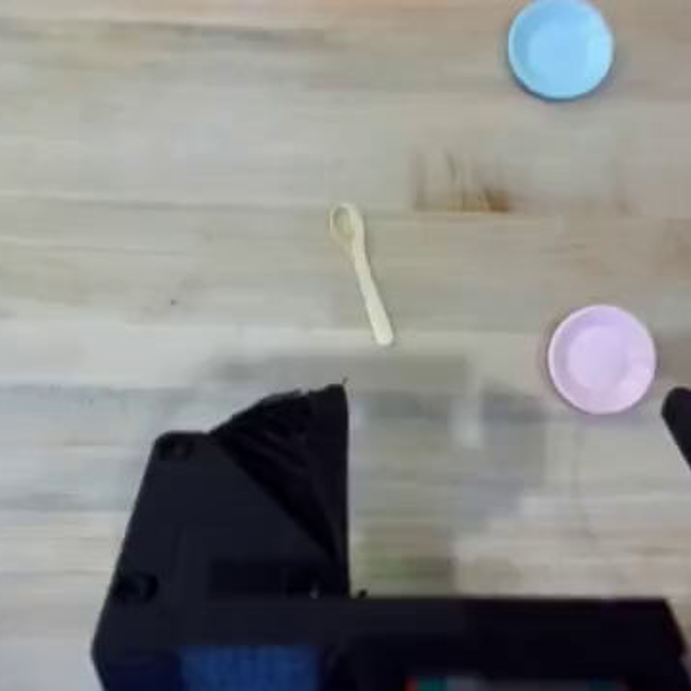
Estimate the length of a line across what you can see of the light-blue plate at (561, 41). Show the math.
Actual size ~ 8.0 cm
Edges: (507, 49), (613, 49)
Apparent size = 613 - 507 = 106 px
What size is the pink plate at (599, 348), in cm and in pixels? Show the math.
Actual size ~ 7.9 cm
Edges: (601, 306), (601, 413)
Apparent size = 413 - 306 = 107 px
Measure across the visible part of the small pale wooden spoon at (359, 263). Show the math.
Actual size ~ 11.0 cm
Edges: (340, 204), (386, 344)
Apparent size = sqrt((386 - 340)**2 + (344 - 204)**2) = 147 px
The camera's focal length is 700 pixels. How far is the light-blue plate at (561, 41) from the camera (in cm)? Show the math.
Depth = focal length * actual size / apparent size = 700 * 8.0 / 106 = 52.8 cm
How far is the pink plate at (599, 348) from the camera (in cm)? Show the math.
Depth = focal length * actual size / apparent size = 700 * 7.9 / 107 = 51.7 cm
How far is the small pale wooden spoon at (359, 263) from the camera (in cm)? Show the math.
Depth = focal length * actual size / apparent size = 700 * 11.0 / 147 = 52.4 cm
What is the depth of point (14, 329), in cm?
50.8
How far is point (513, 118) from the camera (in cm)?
52.8
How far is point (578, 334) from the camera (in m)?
0.515
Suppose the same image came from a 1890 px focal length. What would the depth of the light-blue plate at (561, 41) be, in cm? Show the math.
Depth = focal length * actual size / apparent size = 1890 * 8.0 / 106 = 142.6 cm
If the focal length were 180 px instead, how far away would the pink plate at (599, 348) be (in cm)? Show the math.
Depth = focal length * actual size / apparent size = 180 * 7.9 / 107 = 13.3 cm
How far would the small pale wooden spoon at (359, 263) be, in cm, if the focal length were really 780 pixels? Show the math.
Depth = focal length * actual size / apparent size = 780 * 11.0 / 147 = 58.4 cm
